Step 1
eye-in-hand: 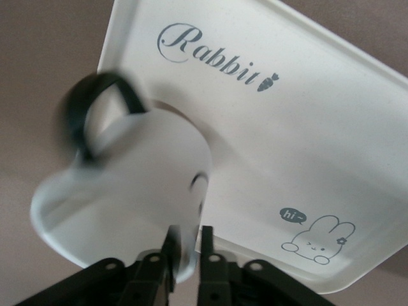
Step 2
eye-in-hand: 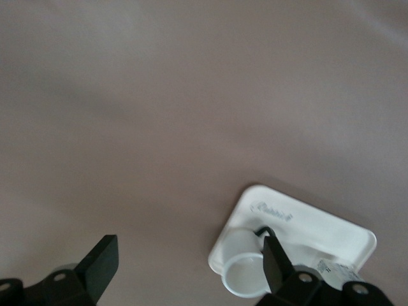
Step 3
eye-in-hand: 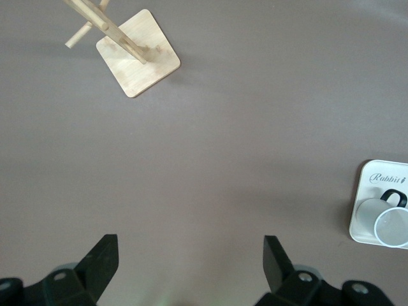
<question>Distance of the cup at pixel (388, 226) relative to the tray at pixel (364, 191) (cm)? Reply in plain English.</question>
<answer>The cup at pixel (388, 226) lies at a distance from the tray at pixel (364, 191) of about 10.5 cm.</answer>
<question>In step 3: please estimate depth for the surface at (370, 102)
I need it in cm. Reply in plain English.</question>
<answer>The z-distance from the camera to the surface at (370, 102) is 60.6 cm.</answer>
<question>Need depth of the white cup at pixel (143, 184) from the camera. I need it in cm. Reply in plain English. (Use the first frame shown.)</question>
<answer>The camera sees the white cup at pixel (143, 184) at a depth of 12.2 cm.</answer>
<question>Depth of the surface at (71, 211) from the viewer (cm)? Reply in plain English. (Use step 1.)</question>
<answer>The depth at the surface at (71, 211) is 15.7 cm.</answer>
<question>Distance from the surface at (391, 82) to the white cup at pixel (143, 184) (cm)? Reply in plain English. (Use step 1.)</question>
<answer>The surface at (391, 82) lies at a distance from the white cup at pixel (143, 184) of about 17.9 cm.</answer>
